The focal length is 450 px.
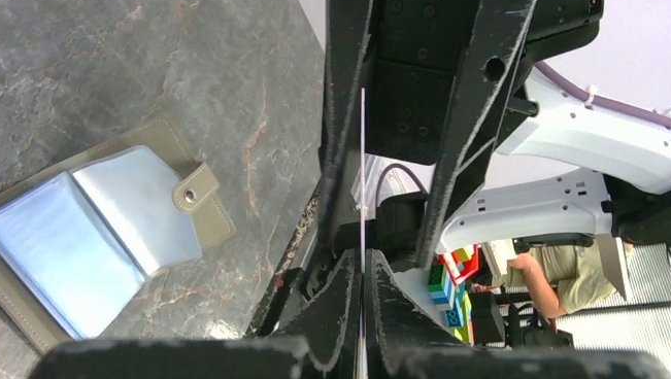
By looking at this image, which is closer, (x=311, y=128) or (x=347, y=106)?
(x=347, y=106)

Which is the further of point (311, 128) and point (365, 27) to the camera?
point (311, 128)

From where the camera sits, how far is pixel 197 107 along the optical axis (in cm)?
44.8

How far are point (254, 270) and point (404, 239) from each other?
177mm

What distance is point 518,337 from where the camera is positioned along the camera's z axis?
10.880 feet

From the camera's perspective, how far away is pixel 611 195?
430mm

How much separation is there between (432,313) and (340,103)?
0.804 meters

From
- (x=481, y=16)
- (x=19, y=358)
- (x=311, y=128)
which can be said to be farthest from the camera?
(x=311, y=128)

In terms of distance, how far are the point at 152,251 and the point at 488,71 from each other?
279 mm

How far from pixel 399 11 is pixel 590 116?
223mm

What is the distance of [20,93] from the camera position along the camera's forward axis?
12.14 inches

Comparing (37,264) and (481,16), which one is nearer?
(481,16)

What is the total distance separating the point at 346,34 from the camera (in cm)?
18.0

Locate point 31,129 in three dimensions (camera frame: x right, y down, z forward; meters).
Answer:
(-0.199, -0.040, 0.309)

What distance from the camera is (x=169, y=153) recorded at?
40.2 cm

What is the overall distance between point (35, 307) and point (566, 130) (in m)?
0.386

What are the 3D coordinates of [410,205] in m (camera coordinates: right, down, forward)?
(0.092, 0.019, 0.535)

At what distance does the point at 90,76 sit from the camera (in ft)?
1.161

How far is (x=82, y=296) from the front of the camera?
0.293 meters

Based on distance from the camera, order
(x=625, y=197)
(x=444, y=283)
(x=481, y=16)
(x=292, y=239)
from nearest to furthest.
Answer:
(x=481, y=16) < (x=625, y=197) < (x=292, y=239) < (x=444, y=283)

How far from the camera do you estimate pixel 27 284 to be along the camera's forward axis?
0.273 m

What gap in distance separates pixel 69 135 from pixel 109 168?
0.115ft

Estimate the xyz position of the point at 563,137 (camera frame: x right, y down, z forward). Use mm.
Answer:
(181, -41, 342)
